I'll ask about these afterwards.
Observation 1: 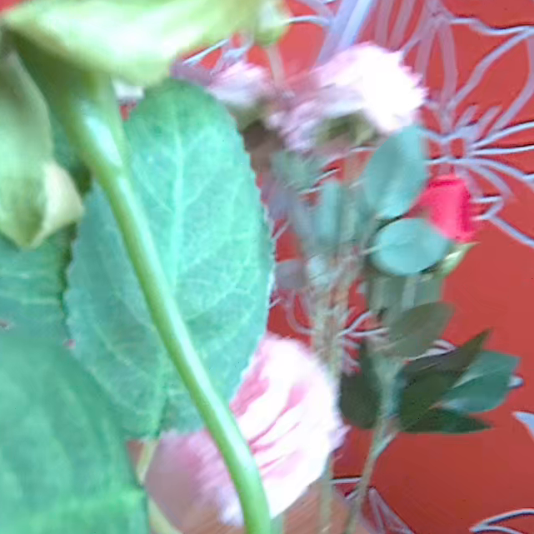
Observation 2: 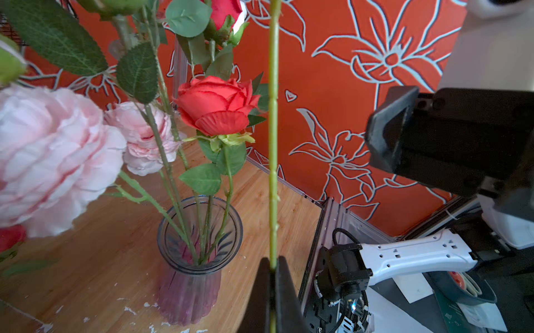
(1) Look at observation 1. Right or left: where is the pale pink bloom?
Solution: Right
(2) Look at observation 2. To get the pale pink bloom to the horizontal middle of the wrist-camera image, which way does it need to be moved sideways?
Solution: Right
